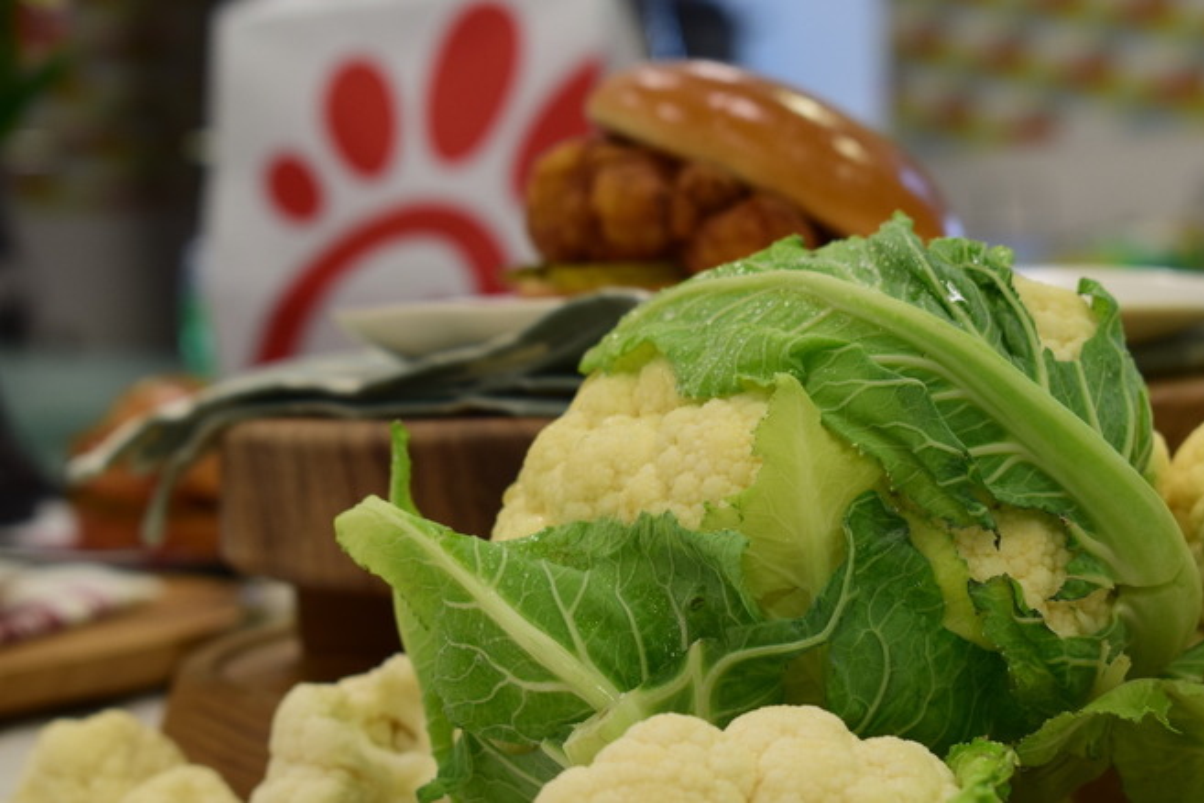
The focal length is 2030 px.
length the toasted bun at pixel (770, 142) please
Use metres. 0.114 metres
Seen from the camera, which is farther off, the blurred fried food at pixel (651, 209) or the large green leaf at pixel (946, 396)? the blurred fried food
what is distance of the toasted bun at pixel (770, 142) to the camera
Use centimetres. 62.5 centimetres
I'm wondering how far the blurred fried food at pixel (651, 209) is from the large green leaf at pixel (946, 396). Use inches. 8.8 inches
